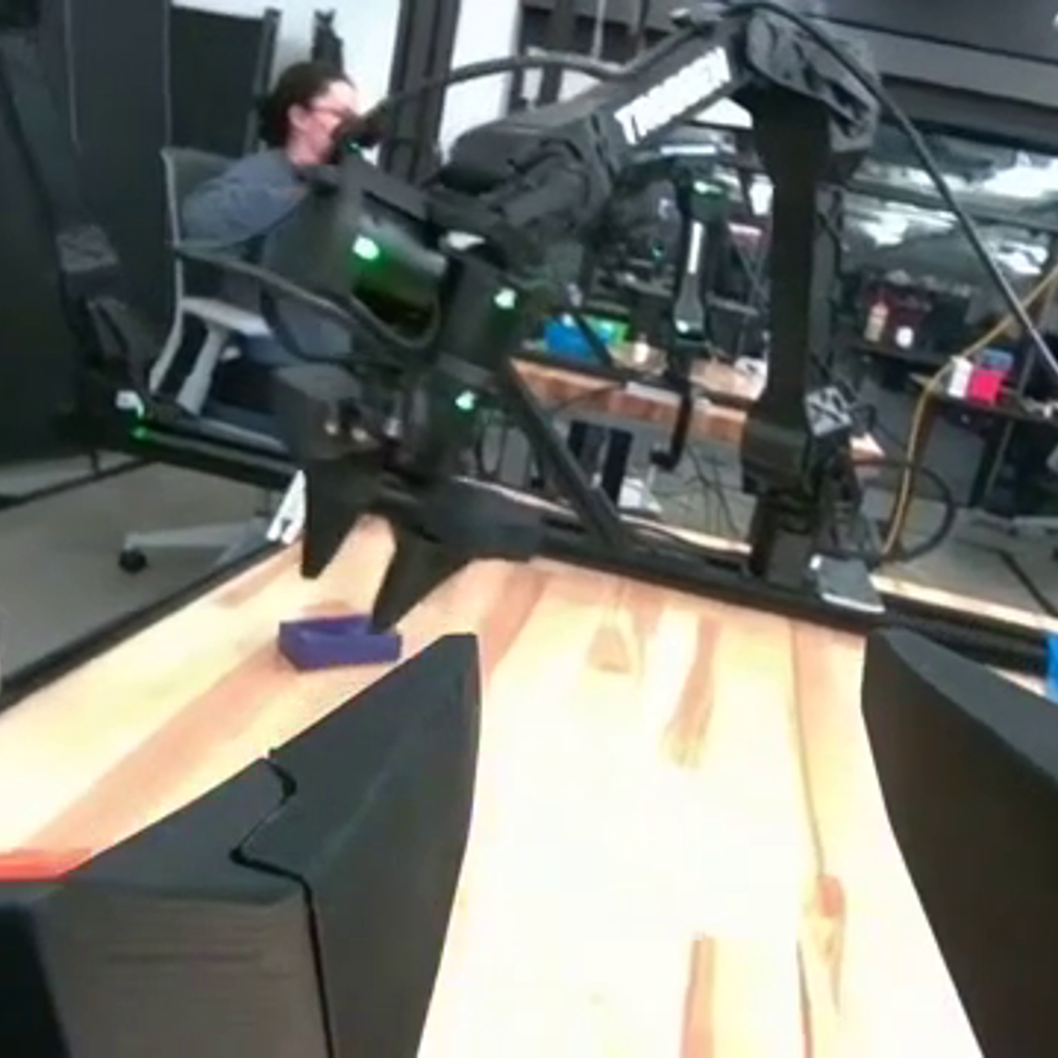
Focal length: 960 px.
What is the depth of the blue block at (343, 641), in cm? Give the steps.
Physical span ~ 6.4 cm
Edges: (280, 646), (397, 637)
Span in pixels = sqrt((397 - 280)**2 + (646 - 637)**2) = 117 px
Depth = focal length * physical span / span in pixels = 960 * 6.4 / 117 = 52.5 cm
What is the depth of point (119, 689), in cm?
46.7
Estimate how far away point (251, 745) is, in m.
0.45
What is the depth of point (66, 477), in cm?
306.9
